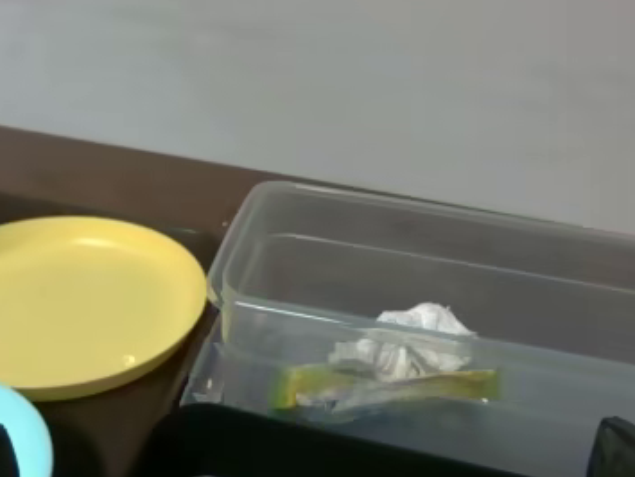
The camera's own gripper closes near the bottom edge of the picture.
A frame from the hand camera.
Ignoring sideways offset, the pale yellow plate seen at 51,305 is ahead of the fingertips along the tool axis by 26 cm.
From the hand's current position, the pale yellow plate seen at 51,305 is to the left.
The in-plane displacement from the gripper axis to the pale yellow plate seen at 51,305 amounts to 16 cm to the left and 11 cm down.
